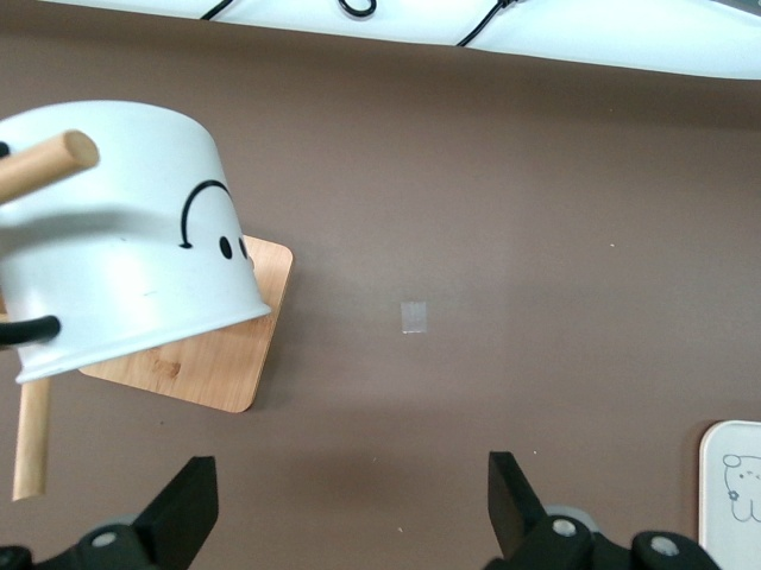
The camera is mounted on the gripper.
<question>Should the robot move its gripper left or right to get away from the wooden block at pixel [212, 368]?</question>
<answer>right</answer>
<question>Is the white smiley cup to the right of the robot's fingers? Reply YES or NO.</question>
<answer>NO</answer>
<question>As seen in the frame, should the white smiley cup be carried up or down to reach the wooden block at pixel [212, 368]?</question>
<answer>down</answer>
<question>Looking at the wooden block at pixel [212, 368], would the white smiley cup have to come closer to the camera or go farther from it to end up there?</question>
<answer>farther</answer>
